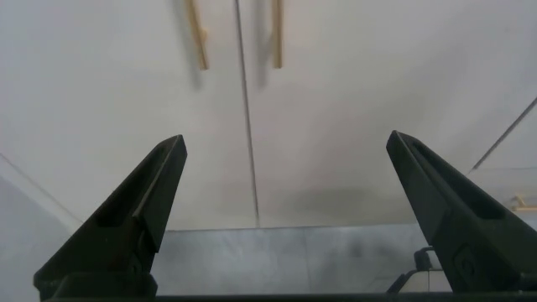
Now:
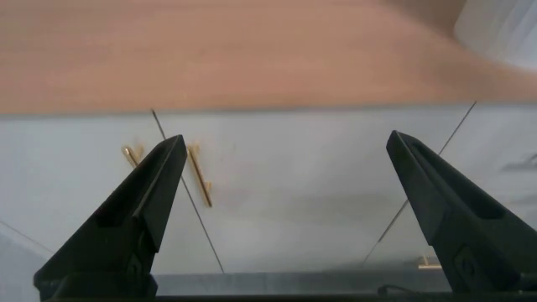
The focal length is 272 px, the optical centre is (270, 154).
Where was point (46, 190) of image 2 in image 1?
[9, 39]
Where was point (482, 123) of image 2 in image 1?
out of view
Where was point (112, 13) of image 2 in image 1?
out of view
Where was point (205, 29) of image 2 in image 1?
out of view
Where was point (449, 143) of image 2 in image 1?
out of view
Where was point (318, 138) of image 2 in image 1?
out of view
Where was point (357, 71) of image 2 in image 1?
out of view
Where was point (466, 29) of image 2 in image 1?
out of view
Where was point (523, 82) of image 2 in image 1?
out of view
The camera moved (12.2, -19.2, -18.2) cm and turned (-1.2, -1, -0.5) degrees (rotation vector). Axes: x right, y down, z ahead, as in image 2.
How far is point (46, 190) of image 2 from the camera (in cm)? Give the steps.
Match in image 1: (9, 39)
Lens distortion: too large to triangulate
Depth by eye ≈ 46.3 cm
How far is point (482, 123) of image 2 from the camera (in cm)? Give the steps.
Match in image 1: out of view, so can't triangulate
Depth by eye ≈ 37.1 cm
